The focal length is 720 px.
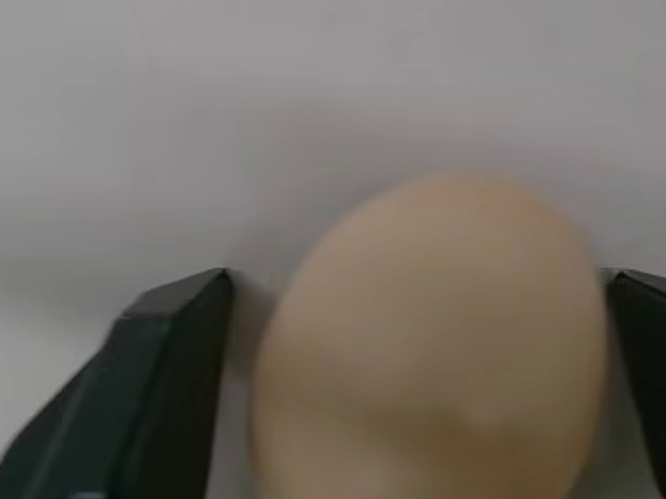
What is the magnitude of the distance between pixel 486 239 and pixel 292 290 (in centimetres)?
2.5

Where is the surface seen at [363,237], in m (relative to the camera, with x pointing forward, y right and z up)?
(0.089, 0.004, 0.001)

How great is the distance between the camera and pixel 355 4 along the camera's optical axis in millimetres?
109

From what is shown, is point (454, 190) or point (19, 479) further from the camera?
point (454, 190)

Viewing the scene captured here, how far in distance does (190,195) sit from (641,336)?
66 millimetres

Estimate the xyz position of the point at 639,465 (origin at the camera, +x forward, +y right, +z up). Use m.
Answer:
(0.092, 0.040, -0.028)

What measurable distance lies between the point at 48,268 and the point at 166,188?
0.070ft

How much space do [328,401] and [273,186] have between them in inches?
1.50

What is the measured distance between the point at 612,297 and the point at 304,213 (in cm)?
4.5

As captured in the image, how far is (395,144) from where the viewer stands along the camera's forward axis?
0.349 feet

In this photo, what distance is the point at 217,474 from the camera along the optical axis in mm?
101

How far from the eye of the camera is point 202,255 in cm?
10.6

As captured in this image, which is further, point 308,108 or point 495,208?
point 308,108

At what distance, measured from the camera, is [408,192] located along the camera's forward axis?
0.306 ft

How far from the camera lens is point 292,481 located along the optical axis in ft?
0.28

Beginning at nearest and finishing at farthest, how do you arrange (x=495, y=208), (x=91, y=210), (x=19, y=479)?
(x=19, y=479), (x=495, y=208), (x=91, y=210)

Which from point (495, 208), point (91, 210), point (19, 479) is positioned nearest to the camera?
point (19, 479)

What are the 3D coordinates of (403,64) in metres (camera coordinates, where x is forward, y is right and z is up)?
(0.108, 0.011, 0.028)

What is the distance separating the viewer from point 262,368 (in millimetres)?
89

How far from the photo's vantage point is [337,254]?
8.9cm

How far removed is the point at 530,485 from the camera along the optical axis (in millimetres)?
79

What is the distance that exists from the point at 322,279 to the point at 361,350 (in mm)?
11
